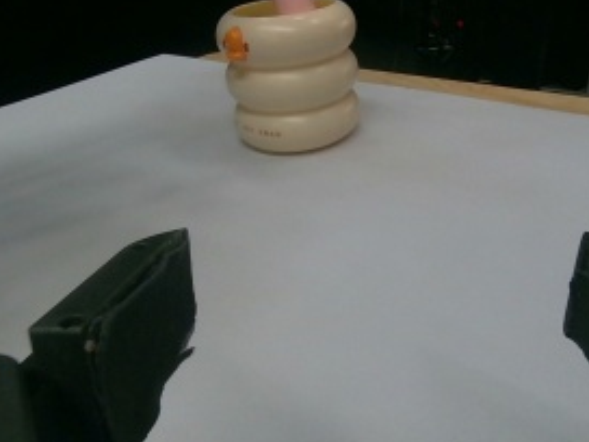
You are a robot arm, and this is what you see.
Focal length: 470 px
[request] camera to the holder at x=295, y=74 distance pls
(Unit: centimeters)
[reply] 33.1 centimeters
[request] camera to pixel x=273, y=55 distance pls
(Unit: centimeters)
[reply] 32.1 centimeters
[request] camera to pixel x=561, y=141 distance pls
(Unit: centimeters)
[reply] 33.1 centimeters
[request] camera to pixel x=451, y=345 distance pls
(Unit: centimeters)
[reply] 19.3 centimeters
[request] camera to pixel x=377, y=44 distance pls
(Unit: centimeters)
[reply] 168.5 centimeters
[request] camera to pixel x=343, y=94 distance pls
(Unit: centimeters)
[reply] 35.4 centimeters
